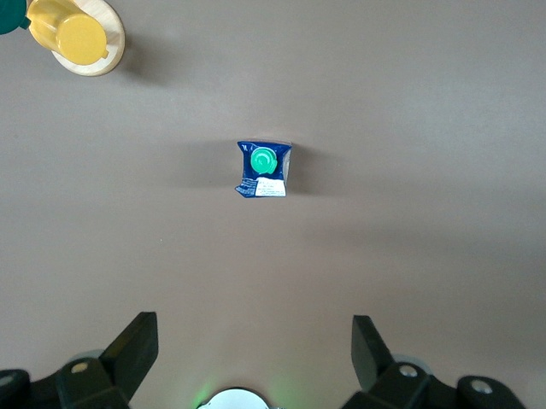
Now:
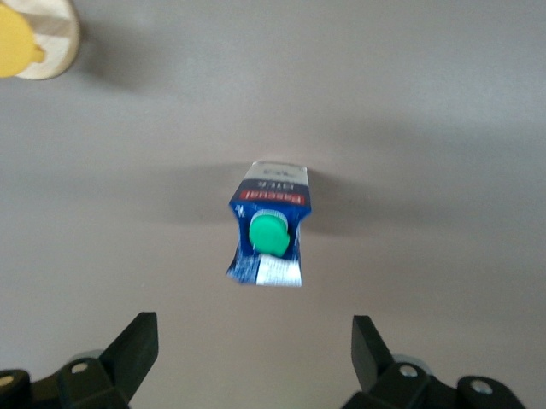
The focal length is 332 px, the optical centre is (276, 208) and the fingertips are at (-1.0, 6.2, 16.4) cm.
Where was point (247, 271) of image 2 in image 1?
[249, 188]
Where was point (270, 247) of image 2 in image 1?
[264, 169]
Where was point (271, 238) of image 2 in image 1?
[265, 163]
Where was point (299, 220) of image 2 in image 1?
[283, 152]
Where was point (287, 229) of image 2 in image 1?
[276, 158]
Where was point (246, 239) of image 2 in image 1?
[248, 165]
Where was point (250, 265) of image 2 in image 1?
[251, 184]
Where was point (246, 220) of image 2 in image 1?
[248, 153]
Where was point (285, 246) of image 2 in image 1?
[274, 167]
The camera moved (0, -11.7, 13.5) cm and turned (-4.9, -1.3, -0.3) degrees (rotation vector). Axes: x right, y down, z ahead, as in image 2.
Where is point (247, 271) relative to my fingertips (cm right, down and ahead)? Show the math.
Same point in image 1: (249, 188)
Lens distortion: small
Without the rotation = (249, 188) rotated by (4.9, 1.3, 0.3) degrees = (257, 159)
Parallax in y = 159 − 271 = -112 px
Pixels from centre = 159 − 208 = -49 px
Depth = (focal length × move down − pixels from centre × move ahead) ÷ parallax = (332 × (-11.7) − (-49) × 13.5) ÷ (-112) = (-3884.4 − (-661.5)) ÷ (-112) = -3222.9 ÷ (-112) = 28.8 cm
Right of the camera = (x − centre x) × depth ÷ focal length = (247 − 276) × 28.8 ÷ 332 = -2.5 cm
Down from the camera = (y − centre y) × depth ÷ focal length = (271 − 208) × 28.8 ÷ 332 = 5.5 cm
Offset = (right, down, depth) − fingertips = (-2.5, 5.5, 28.8) − (-1.0, 6.2, 16.4) = (-1.5, -0.7, 12.4) cm
Between the fingers? no
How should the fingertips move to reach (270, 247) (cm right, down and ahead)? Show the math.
Same point in image 1: (264, 169)
Lens distortion: small
Without the rotation = (264, 169) rotated by (4.9, 1.3, 0.3) degrees = (272, 140)
Parallax in y = 140 − 247 = -107 px
Pixels from centre = 140 − 208 = -68 px
Depth = (focal length × move down − pixels from centre × move ahead) ÷ parallax = (332 × (-11.7) − (-68) × 13.5) ÷ (-107) = (-3884.4 − (-918)) ÷ (-107) = -2966.4 ÷ (-107) = 27.7 cm
Right of the camera = (x − centre x) × depth ÷ focal length = (270 − 276) × 27.7 ÷ 332 = -0.5 cm
Down from the camera = (y − centre y) × depth ÷ focal length = (247 − 208) × 27.7 ÷ 332 = 3.3 cm
Offset = (right, down, depth) − fingertips = (-0.5, 3.3, 27.7) − (-1.0, 6.2, 16.4) = (0.5, -2.9, 11.3) cm
Between the fingers? no
